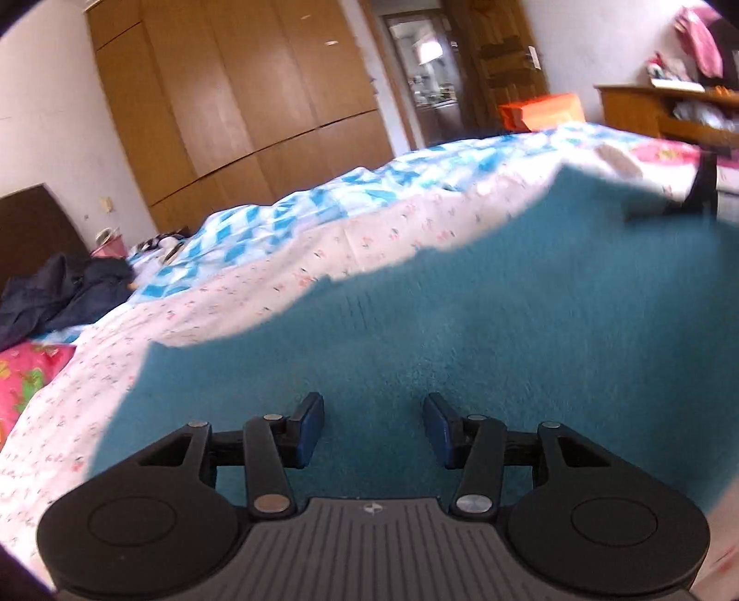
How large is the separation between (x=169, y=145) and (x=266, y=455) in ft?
7.522

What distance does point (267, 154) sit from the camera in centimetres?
183.6

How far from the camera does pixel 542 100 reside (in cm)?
88.8

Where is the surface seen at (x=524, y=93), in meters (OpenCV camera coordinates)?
(1.085, -1.635, 1.901)

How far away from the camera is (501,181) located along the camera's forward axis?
0.480 metres

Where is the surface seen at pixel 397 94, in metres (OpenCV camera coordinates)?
(0.187, -1.751, 2.243)

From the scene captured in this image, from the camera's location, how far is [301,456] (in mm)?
99

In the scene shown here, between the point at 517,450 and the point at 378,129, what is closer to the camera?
the point at 517,450

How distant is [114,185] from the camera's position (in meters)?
1.465

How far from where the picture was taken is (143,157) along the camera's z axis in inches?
64.59

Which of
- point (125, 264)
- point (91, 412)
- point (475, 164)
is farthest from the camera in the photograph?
point (125, 264)

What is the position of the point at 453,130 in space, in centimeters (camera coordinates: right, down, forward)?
(107.5, -254.7, 401.2)

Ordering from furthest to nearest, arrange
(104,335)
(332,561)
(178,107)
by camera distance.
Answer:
(178,107)
(104,335)
(332,561)

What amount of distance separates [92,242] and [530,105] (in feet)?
6.223

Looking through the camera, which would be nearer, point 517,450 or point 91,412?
point 517,450

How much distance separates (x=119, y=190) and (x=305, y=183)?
3.868 feet

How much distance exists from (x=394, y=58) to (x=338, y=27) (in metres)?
1.817

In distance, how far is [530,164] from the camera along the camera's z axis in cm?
49.9

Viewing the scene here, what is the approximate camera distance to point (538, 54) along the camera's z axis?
1577mm

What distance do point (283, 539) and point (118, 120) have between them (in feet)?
8.279

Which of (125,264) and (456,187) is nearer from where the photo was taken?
(456,187)

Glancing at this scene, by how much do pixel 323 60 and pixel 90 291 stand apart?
6.069ft

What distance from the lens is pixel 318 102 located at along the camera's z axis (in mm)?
1745
